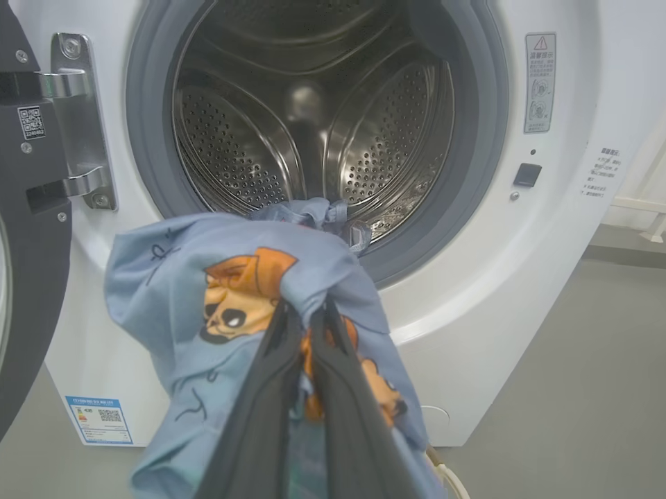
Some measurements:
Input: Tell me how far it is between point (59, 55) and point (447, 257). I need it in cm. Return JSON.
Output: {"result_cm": 39}
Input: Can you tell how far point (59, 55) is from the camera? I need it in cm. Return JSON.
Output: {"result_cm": 25}
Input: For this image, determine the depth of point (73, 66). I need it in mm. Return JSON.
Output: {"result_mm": 253}
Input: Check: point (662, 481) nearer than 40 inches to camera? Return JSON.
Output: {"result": true}
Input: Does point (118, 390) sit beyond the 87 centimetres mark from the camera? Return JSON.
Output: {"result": false}
